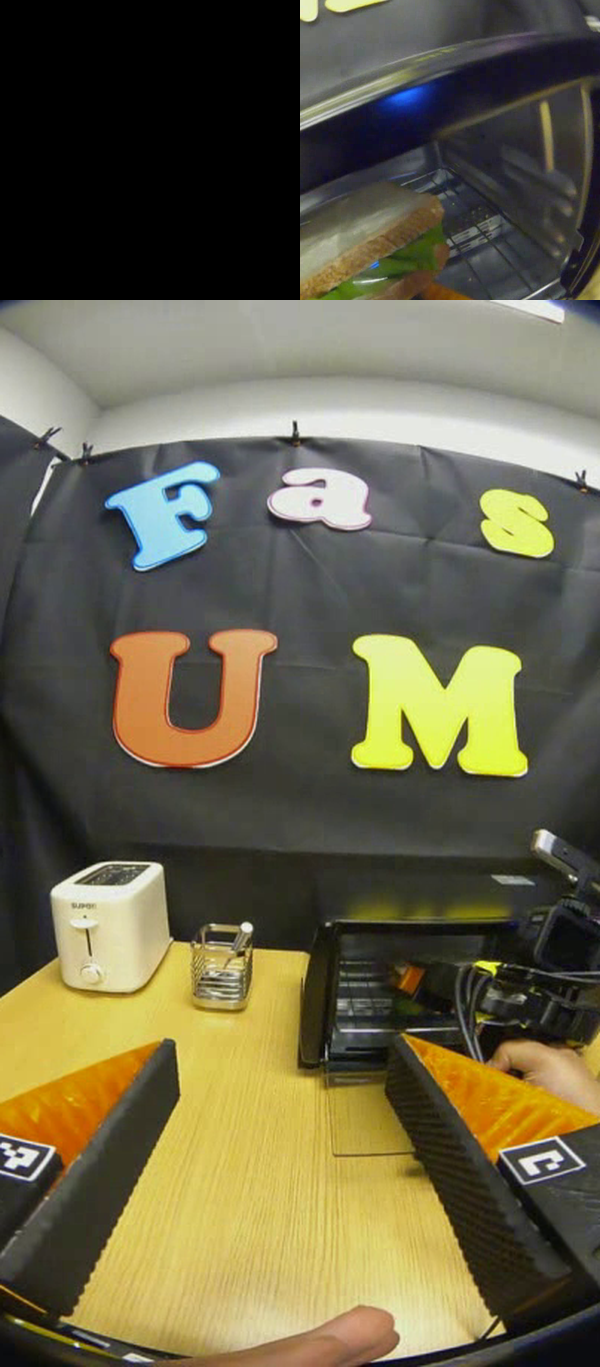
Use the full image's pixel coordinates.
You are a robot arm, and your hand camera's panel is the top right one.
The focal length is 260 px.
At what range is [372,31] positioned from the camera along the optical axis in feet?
1.517

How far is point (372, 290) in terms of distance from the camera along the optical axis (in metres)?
0.098

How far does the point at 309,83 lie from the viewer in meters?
0.416

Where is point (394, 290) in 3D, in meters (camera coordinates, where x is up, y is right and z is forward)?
(-0.075, -0.020, 0.102)

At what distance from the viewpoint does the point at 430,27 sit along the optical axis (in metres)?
0.510

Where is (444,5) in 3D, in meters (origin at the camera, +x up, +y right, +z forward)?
(0.374, 0.036, 0.512)

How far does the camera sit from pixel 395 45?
1.604 ft

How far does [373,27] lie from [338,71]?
0.138 m

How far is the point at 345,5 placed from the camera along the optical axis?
1.395ft

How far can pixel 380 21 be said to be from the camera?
0.465 meters

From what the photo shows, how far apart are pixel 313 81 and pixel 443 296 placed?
0.462 metres

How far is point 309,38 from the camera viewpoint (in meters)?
0.404

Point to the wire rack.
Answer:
(494, 246)
